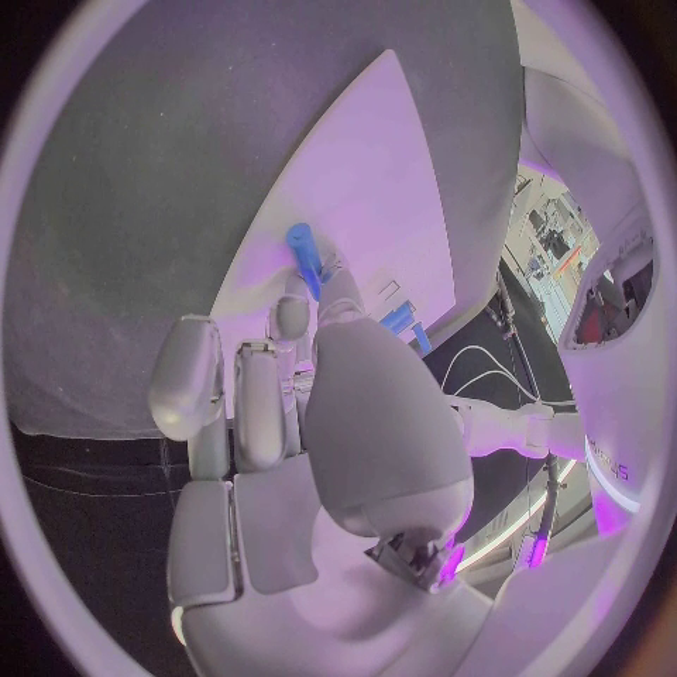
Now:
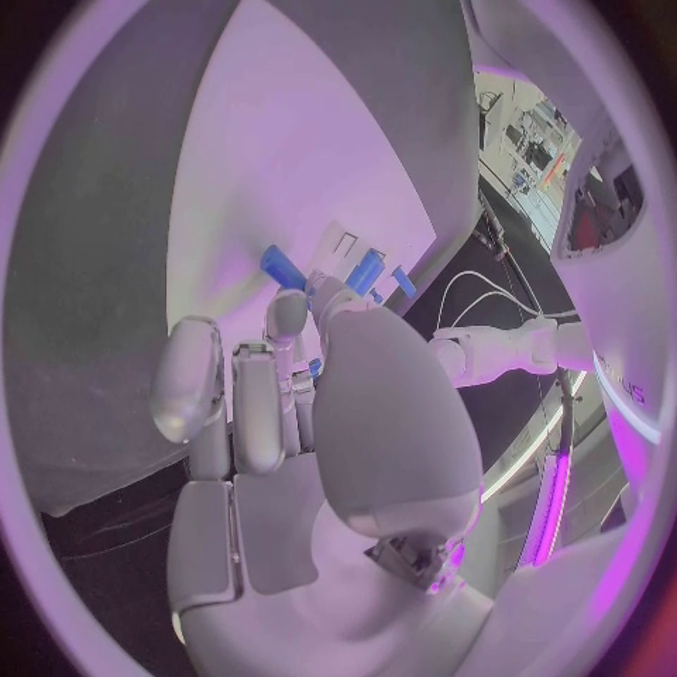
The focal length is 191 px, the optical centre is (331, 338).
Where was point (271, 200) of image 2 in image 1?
[347, 229]
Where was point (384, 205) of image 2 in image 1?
[425, 264]
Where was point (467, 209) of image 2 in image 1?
[486, 284]
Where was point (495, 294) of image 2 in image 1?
[498, 373]
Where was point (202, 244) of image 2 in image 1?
[279, 241]
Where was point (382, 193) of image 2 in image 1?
[426, 254]
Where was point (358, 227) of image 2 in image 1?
[402, 279]
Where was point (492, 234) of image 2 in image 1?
[503, 314]
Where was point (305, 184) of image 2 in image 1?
[376, 226]
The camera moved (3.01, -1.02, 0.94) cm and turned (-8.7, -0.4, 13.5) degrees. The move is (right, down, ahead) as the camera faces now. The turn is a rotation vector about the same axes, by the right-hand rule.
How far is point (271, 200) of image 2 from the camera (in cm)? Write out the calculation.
In image 1: (347, 229)
Lens distortion: too large to triangulate
Depth by eye ≈ 9.5 cm
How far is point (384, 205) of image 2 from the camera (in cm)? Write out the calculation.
In image 1: (425, 264)
Lens distortion: too large to triangulate
Depth by eye ≈ 16.1 cm
